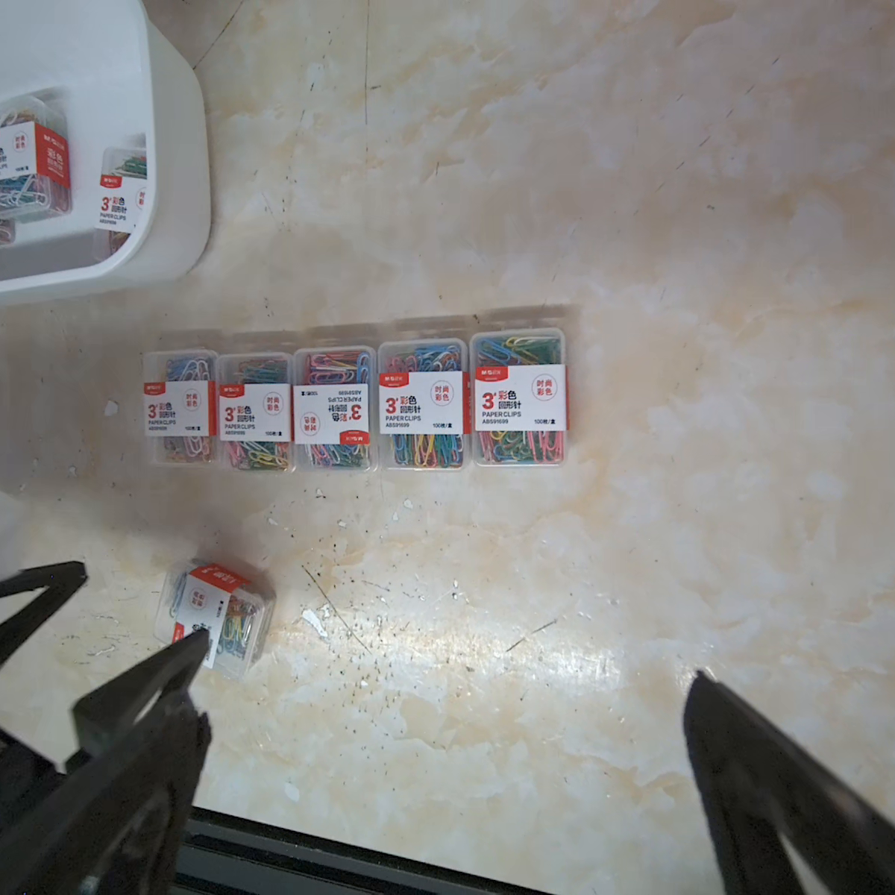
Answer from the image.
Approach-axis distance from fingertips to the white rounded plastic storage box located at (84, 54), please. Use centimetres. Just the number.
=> 33.6
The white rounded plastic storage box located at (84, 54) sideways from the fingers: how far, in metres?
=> left by 0.241
